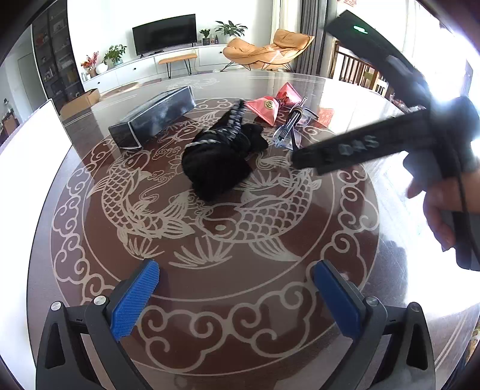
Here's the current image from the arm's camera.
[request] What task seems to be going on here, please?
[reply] Picking up or tidying items on a table
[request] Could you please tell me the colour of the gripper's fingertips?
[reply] Blue
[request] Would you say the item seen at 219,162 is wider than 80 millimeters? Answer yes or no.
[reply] no
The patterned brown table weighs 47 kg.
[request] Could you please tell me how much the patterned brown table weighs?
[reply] The patterned brown table weighs 47 kg.
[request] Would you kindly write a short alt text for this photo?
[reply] A gripper with two fingers faces a patterned brown table holding several small items, while a hand holds another black device at the right.
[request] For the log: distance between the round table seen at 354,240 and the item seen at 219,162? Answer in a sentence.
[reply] My estimate is 122 millimeters.
